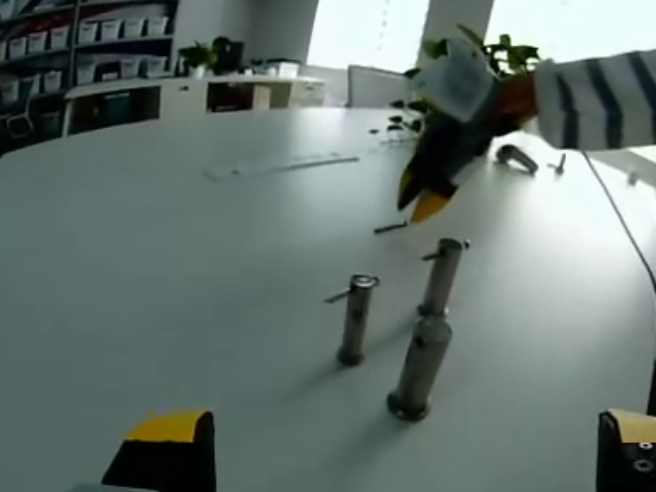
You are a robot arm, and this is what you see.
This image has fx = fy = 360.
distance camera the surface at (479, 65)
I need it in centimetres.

roughly 28.0 centimetres

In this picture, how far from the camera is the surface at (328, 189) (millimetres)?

roughly 516 millimetres

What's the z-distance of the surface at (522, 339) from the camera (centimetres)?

roughly 26.0 centimetres

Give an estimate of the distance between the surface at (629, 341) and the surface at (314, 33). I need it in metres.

roughly 4.529 metres

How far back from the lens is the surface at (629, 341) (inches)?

roughly 10.1 inches

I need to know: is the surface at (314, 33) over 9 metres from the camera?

no

